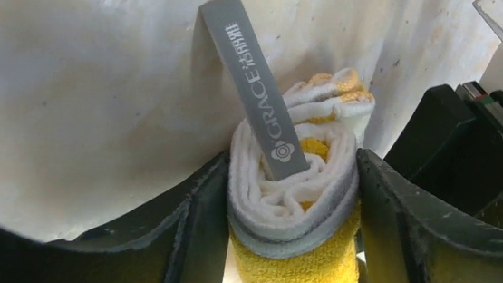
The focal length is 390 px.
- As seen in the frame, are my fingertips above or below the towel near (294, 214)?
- In the frame, the fingertips are above the towel near (294, 214).
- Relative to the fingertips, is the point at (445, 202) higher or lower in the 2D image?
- In the 2D image, the point at (445, 202) appears lower than the fingertips.
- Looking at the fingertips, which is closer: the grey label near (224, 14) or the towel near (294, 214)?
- Pretty sure it's the towel.
